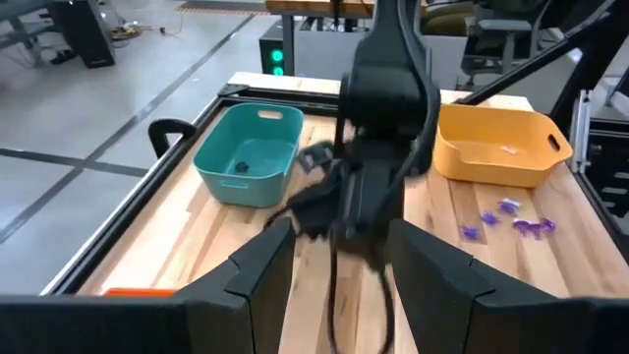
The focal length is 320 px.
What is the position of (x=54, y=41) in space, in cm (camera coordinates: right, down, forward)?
(-280.8, -147.7, 337.7)

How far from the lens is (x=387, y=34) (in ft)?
0.874

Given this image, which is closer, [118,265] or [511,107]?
[118,265]

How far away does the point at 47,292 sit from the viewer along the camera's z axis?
40.4 centimetres

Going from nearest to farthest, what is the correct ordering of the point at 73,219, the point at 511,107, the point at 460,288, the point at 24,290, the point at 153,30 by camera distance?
the point at 460,288, the point at 511,107, the point at 24,290, the point at 73,219, the point at 153,30

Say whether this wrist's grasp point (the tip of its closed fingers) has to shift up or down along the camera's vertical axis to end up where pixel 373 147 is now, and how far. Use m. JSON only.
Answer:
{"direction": "up", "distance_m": 0.047}

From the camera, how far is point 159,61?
3.254 meters

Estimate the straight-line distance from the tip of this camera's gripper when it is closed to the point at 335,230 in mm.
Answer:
161

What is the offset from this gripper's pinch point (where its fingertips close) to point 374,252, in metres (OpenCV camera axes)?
(0.040, 0.043, 0.161)

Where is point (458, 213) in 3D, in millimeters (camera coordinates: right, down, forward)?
(231, 56, 516)

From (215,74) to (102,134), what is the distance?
1153 mm

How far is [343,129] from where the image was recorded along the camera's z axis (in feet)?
0.896

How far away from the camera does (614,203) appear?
71.1 centimetres

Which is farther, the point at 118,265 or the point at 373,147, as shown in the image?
the point at 118,265

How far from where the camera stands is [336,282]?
427 mm

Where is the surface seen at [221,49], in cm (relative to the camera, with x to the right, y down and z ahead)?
(-103.9, -142.3, 347.3)

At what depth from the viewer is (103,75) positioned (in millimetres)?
3020

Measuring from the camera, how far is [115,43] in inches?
142.52

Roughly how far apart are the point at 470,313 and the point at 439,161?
1.792 ft

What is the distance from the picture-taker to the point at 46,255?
4.895 feet

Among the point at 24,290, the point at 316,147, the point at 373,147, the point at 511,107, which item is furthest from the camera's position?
the point at 24,290

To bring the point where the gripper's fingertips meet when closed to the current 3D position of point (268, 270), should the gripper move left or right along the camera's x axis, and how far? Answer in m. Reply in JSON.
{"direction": "left", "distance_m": 0.020}

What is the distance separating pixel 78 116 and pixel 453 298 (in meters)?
3.087

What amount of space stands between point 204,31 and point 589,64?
163.03 inches

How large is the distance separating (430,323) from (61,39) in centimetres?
456.8

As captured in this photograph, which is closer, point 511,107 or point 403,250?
point 403,250
